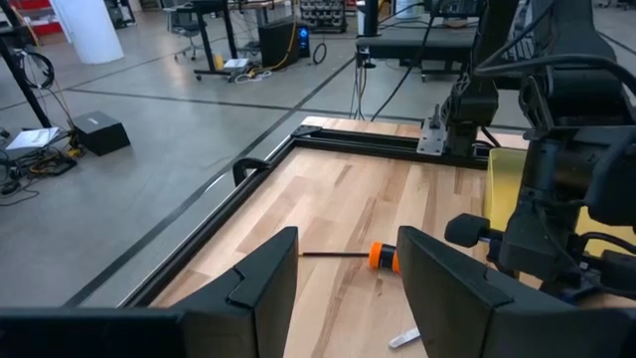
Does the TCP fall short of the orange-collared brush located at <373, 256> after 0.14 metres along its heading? yes
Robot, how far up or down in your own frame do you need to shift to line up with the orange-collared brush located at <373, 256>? down by 0.191 metres
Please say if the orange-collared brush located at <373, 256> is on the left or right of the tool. right
